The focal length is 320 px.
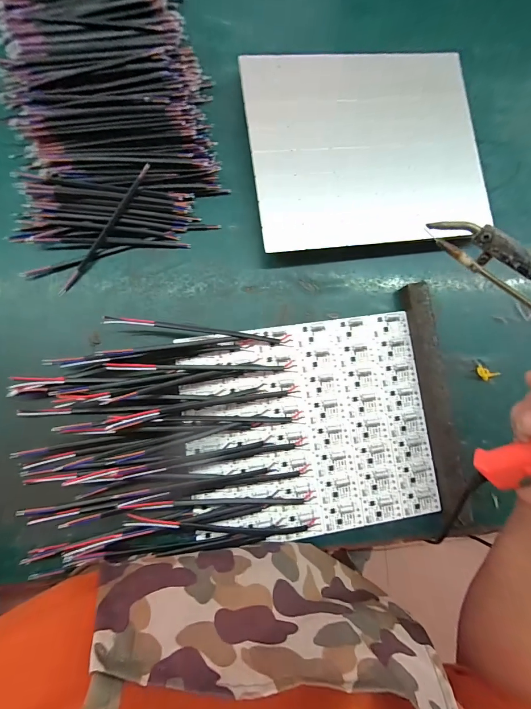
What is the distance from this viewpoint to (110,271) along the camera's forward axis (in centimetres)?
31.2

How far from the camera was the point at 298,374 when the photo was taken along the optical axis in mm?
319

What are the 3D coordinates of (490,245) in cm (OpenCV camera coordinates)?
(14.2, -6.9, 20.2)

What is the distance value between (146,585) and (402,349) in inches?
11.54

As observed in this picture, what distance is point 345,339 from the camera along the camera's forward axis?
32.7cm

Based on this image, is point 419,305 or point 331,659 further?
point 419,305

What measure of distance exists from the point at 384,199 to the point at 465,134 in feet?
0.407

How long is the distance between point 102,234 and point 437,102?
0.377m

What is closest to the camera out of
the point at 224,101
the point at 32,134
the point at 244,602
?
the point at 244,602

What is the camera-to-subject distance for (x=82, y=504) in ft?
0.940

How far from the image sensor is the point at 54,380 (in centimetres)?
28.6

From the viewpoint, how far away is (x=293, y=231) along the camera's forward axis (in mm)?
309

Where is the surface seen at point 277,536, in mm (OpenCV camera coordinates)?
(12, 172, 304)

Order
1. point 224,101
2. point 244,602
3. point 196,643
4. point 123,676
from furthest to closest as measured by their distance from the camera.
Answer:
point 224,101
point 244,602
point 196,643
point 123,676

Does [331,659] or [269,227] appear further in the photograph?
[269,227]

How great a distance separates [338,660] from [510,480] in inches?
6.97

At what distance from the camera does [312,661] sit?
18.2cm

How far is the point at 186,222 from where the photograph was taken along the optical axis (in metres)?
0.321

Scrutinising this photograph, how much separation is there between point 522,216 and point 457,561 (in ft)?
1.627

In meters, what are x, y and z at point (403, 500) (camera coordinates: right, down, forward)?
(0.136, 0.144, 0.317)

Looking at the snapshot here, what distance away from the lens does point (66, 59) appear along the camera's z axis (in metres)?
0.292

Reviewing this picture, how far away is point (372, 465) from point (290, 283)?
20.0 cm

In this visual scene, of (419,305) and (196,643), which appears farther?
(419,305)
